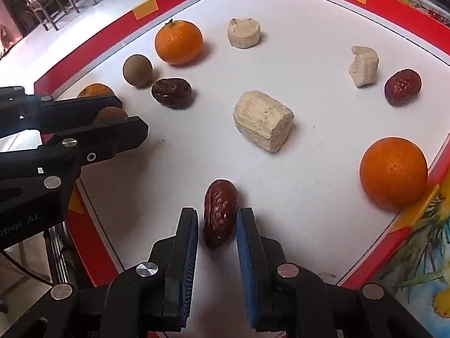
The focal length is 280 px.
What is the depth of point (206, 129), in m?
0.17
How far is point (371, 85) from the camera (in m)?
0.16
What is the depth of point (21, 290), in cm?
91.2
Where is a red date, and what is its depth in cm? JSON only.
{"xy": [219, 218], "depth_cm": 12.2}
